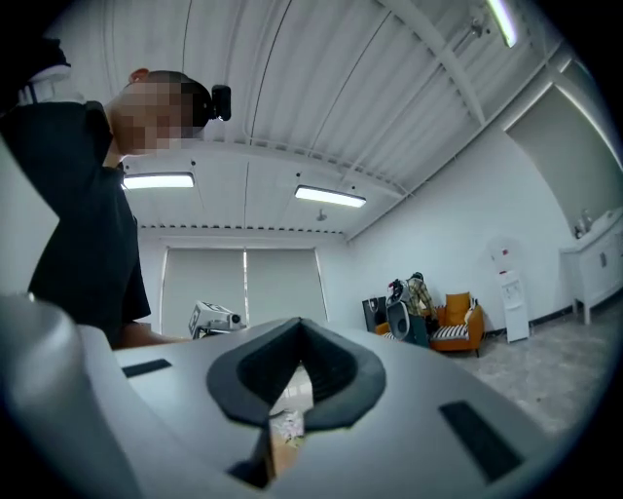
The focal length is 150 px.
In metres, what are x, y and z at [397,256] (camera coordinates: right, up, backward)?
(1.966, -0.184, -2.780)

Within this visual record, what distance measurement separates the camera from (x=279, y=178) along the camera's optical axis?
6.787 ft

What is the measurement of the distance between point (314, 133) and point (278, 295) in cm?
301.7

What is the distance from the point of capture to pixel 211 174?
1737 mm

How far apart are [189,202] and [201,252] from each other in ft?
4.05

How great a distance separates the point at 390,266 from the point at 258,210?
9.815ft

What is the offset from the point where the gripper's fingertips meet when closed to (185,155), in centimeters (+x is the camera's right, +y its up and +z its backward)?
(-136.8, 112.7, -114.4)

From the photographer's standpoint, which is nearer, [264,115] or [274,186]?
[264,115]

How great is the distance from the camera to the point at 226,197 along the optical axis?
220.3 centimetres

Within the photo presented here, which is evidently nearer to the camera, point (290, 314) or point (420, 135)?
point (420, 135)

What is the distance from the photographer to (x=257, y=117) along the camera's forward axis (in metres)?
1.21

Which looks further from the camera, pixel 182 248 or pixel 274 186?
pixel 182 248

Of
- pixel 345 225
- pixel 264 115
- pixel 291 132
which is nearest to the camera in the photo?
pixel 264 115

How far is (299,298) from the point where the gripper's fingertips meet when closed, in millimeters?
3342

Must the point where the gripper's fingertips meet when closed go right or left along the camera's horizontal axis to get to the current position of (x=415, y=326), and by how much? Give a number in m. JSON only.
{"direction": "right", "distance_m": 1.466}

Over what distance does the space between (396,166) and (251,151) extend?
7.421 feet

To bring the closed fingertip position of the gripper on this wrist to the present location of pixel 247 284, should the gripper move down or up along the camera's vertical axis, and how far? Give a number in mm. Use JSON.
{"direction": "down", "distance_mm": 726}

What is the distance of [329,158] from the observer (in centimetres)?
185.4

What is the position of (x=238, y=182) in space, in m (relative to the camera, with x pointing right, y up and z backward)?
(-0.974, 0.977, -1.986)

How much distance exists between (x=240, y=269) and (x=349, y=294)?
2721mm

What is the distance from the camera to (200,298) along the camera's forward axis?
255.1 centimetres

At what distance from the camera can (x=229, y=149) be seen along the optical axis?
1.38 metres

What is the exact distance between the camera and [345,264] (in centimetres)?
391.8

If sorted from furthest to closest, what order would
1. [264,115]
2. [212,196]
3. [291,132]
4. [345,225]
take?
1. [345,225]
2. [212,196]
3. [291,132]
4. [264,115]

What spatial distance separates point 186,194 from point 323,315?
12.016 feet

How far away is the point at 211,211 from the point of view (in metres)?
2.42

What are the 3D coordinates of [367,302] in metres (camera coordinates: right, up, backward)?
(1.441, -1.243, -3.076)
